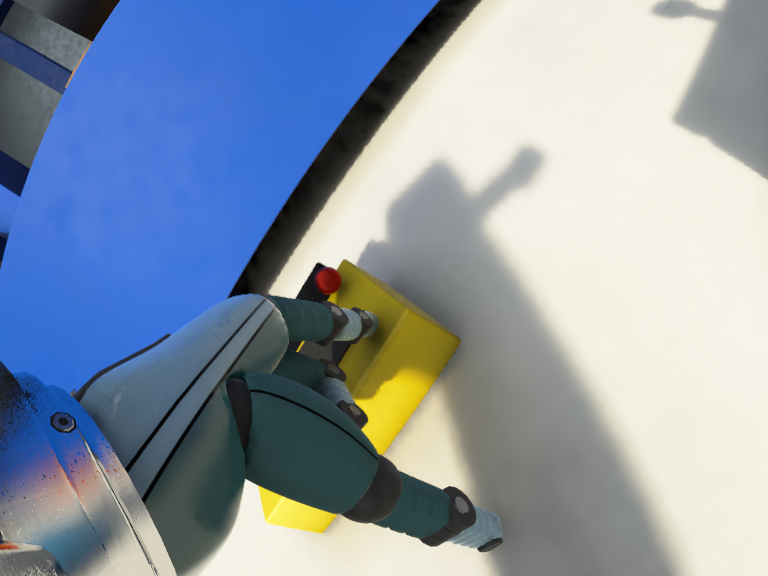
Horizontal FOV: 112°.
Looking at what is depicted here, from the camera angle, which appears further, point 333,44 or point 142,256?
point 142,256

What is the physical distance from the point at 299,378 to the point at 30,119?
394.8cm

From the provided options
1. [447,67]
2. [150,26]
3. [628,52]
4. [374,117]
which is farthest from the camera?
[374,117]

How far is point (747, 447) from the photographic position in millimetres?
71

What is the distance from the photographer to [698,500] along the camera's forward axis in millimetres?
75

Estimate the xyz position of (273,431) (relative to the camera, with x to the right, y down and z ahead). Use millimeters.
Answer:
(-22, 28, 72)

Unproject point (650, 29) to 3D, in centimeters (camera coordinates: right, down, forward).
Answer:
(16.4, -15.9, 16.6)

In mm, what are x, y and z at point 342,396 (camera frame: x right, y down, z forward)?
(-15, 39, 137)

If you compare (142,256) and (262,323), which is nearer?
(262,323)

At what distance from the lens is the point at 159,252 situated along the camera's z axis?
1.235 ft

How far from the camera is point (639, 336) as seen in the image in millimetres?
118

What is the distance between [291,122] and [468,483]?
359mm

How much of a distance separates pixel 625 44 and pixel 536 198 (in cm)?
12.7

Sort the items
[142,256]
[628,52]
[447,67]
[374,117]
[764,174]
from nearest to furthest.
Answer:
[764,174] < [628,52] < [142,256] < [447,67] < [374,117]

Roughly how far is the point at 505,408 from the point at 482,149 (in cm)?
18.3

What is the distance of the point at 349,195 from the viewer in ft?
1.445

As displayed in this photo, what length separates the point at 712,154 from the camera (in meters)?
0.115

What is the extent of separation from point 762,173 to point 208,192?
1.406 feet

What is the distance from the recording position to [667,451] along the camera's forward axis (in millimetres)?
91

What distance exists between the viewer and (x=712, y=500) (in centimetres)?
7.2

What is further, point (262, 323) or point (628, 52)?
point (628, 52)

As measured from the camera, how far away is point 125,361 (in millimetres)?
71

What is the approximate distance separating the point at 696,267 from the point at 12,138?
4.178 m
